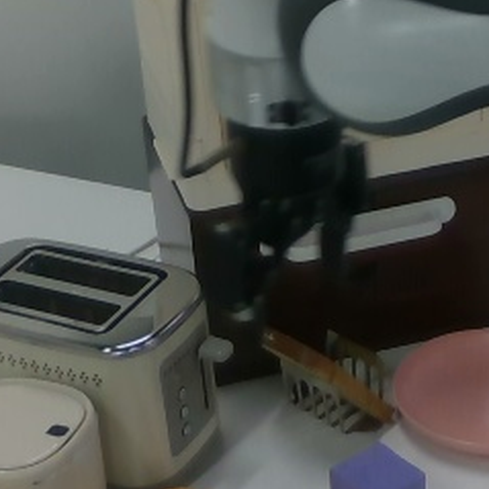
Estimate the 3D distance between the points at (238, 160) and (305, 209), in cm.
6.9
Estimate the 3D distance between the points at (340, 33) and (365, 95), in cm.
3.2
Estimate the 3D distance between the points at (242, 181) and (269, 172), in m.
0.024
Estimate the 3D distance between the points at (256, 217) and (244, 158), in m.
0.041
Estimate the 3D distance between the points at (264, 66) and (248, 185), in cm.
9.3
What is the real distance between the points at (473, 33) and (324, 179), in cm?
21.8
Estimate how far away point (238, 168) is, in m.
0.776
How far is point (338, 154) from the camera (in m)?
0.773
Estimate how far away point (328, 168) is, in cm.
76.9
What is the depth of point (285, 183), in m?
0.764
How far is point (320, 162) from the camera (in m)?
0.761
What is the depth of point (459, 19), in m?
0.563
